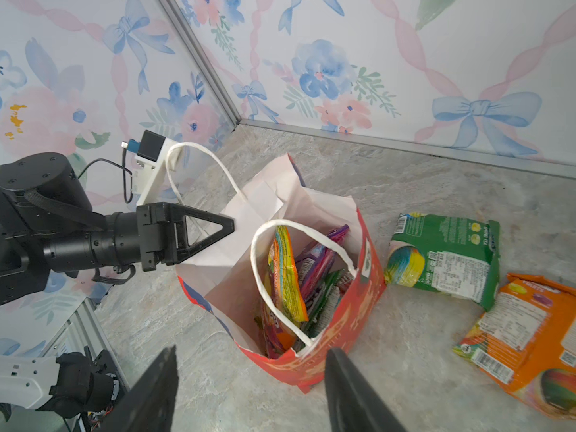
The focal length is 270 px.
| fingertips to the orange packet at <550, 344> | 414 millimetres |
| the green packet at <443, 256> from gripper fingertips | 420 millimetres |
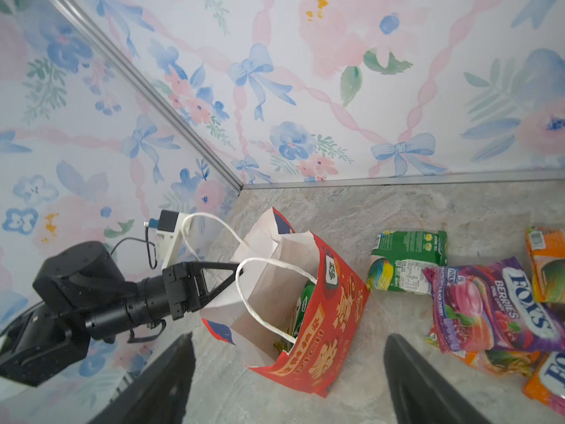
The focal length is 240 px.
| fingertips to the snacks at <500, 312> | 395 millimetres |
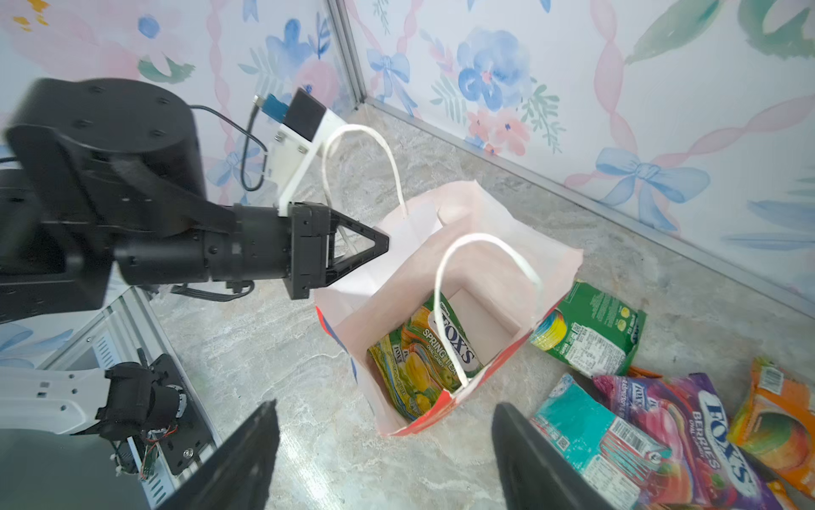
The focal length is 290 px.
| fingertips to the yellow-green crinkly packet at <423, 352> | 350 millimetres |
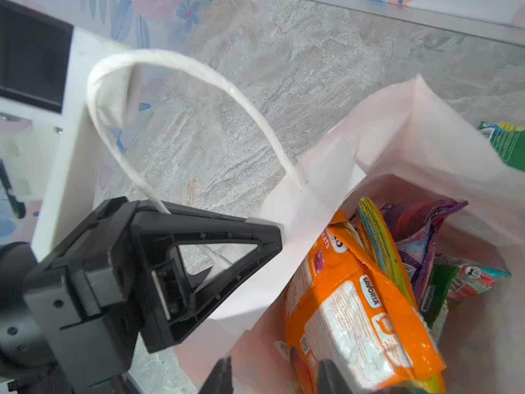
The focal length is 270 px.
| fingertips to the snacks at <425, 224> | 165 millimetres |
